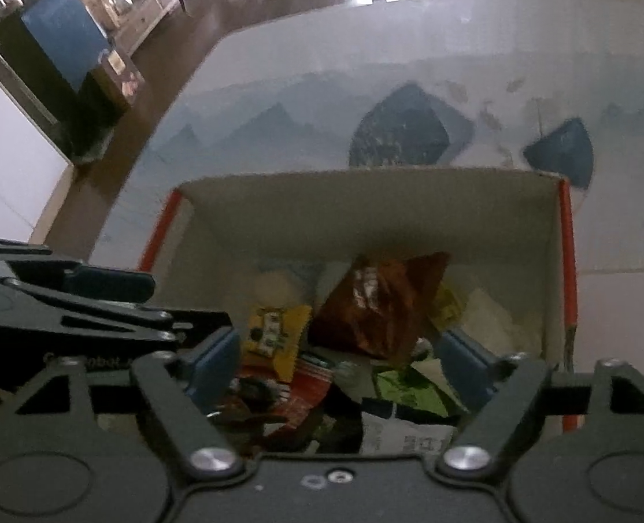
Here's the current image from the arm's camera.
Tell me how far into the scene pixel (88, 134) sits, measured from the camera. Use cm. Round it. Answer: 199 cm
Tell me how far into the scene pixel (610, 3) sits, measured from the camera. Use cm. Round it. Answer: 42 cm
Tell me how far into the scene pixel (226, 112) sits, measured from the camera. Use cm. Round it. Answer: 53 cm
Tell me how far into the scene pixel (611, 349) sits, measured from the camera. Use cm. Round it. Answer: 26 cm
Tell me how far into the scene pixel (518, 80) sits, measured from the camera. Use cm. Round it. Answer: 40 cm
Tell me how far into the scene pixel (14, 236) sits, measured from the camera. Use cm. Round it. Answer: 159 cm
